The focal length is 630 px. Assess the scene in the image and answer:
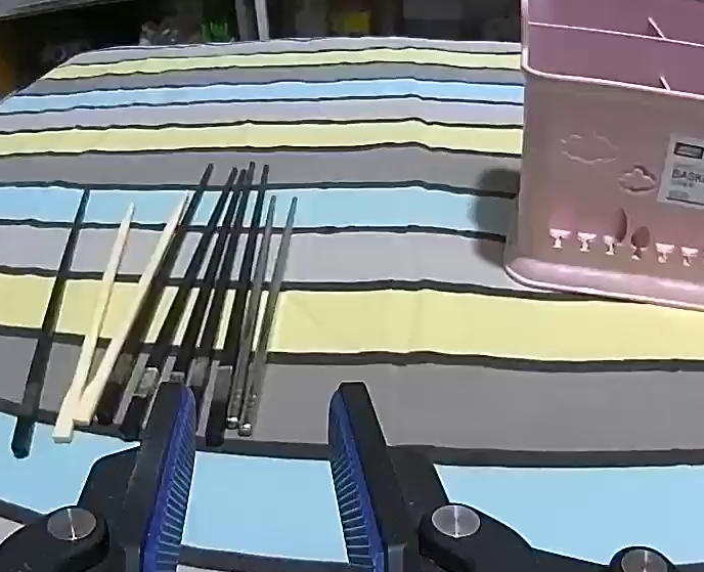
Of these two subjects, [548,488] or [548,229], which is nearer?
[548,488]

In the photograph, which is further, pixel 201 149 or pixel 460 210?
pixel 201 149

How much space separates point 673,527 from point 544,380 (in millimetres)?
88

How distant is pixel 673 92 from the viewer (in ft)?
0.786

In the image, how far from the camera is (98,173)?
438 millimetres

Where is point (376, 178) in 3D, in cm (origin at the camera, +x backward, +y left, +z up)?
(-40.6, -1.6, 6.9)

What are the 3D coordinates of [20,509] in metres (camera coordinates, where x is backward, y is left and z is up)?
(-0.211, 0.126, -0.090)

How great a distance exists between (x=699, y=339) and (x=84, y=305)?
31.5cm

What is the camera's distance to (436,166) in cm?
42.0

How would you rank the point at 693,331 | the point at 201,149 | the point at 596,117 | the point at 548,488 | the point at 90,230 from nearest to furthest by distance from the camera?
the point at 548,488, the point at 596,117, the point at 693,331, the point at 90,230, the point at 201,149

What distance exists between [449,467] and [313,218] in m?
0.189

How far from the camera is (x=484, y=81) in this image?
21.96 inches

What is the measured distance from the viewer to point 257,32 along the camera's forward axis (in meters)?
1.305

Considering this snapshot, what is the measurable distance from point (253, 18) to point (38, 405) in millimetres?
1216

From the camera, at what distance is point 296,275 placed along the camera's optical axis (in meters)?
0.328

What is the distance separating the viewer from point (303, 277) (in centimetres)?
32.6

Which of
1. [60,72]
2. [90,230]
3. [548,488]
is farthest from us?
[60,72]

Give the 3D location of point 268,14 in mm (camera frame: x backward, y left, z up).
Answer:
(-1302, 174, 602)

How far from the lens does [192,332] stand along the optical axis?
0.295 meters

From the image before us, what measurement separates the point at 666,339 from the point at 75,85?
615mm

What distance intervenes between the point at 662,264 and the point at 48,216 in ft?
1.233

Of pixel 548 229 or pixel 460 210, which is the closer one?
pixel 548 229

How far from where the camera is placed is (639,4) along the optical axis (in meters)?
0.302
